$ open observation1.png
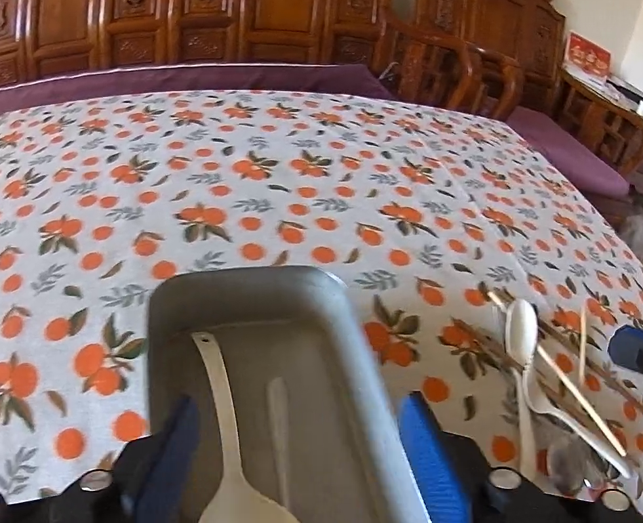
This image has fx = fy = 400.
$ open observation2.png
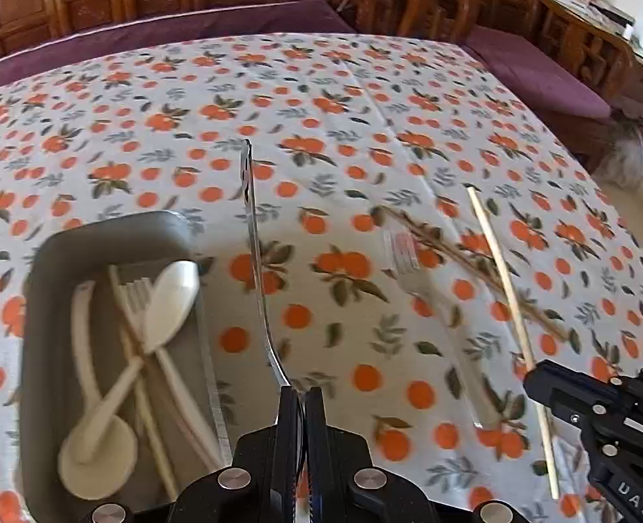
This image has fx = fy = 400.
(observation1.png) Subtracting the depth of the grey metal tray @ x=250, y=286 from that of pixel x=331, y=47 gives 0.93 metres.
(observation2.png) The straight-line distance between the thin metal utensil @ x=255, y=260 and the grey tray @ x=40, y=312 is 0.17 metres.
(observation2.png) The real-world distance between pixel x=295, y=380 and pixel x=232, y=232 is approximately 0.14 metres.
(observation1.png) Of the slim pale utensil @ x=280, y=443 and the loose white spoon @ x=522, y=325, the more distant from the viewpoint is the loose white spoon.
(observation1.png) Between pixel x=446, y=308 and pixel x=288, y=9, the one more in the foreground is pixel x=446, y=308.
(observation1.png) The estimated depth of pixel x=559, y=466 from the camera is 0.23 metres.
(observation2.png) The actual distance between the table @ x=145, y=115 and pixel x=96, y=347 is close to 0.31 metres.
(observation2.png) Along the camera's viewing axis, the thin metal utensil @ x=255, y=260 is 0.32 metres out.
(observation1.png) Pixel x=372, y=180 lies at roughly 0.46 metres from the camera.
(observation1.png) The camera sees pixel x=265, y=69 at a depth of 1.08 metres.
